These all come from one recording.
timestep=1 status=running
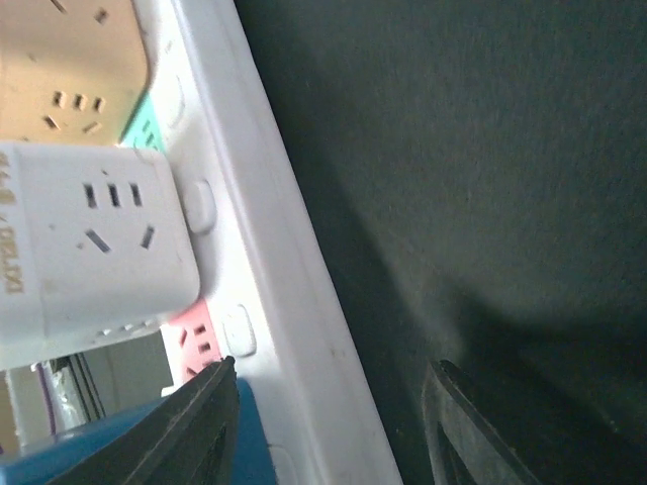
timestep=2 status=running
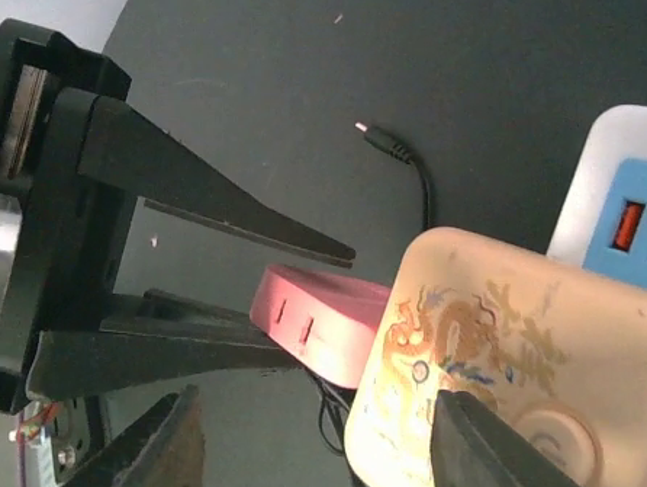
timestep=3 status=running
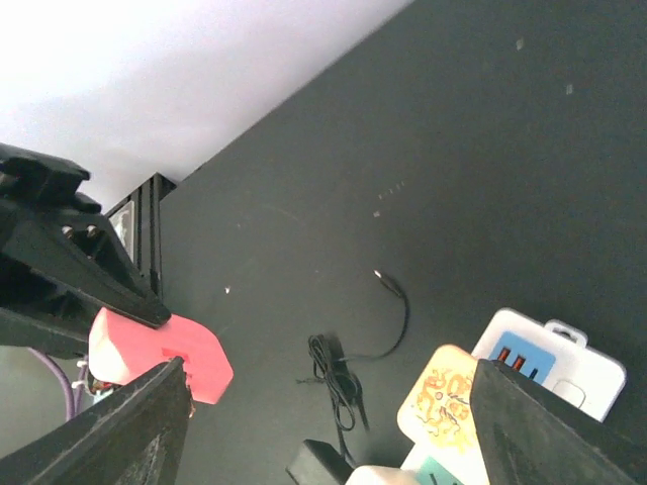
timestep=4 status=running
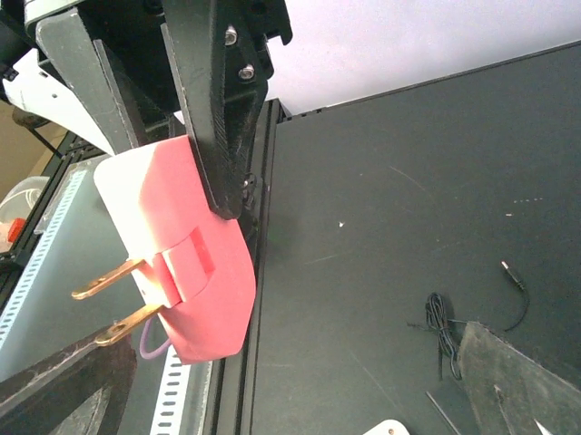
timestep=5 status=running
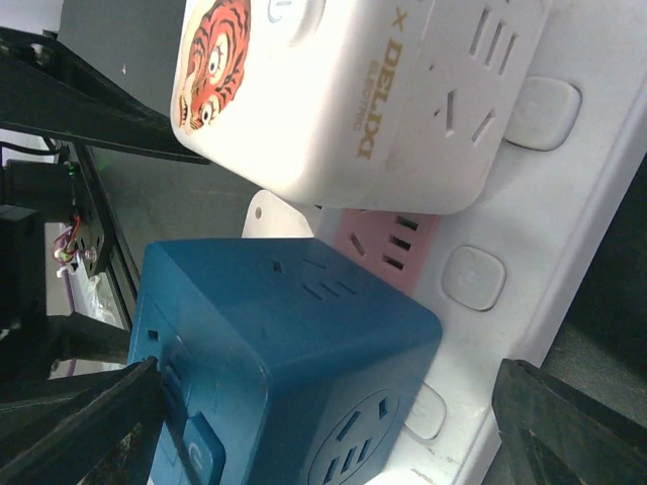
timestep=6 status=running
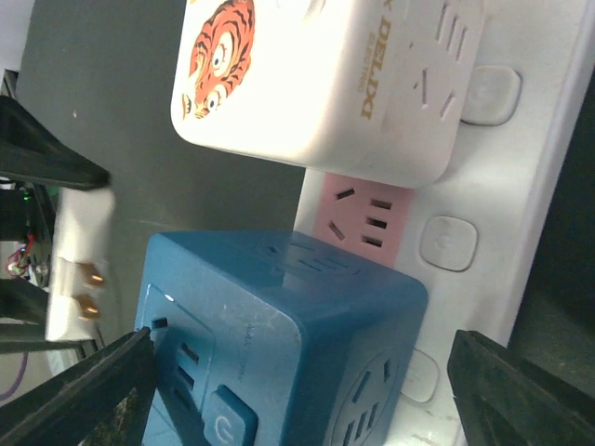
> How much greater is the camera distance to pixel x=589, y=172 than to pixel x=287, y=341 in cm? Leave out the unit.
4
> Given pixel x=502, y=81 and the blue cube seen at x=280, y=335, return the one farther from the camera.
pixel x=502, y=81
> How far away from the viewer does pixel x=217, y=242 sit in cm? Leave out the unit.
10
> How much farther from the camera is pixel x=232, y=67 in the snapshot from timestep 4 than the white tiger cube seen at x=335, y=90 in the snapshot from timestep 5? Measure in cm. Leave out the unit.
8
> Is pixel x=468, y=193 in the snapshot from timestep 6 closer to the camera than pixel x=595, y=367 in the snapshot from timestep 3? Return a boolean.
True
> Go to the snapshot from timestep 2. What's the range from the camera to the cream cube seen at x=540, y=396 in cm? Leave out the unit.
10
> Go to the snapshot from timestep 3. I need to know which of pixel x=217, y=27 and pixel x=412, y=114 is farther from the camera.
pixel x=217, y=27
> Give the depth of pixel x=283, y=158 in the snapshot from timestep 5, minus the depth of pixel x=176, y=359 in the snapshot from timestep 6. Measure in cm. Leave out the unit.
-3
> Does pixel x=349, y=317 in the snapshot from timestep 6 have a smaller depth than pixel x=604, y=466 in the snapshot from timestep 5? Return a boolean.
False
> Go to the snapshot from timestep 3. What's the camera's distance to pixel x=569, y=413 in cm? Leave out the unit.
6
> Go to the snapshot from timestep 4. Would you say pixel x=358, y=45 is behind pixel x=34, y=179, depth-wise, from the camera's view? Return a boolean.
False
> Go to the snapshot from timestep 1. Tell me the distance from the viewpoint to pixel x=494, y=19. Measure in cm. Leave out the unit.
9
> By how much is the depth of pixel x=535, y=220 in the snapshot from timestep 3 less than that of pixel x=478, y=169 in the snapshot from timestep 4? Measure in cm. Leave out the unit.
15
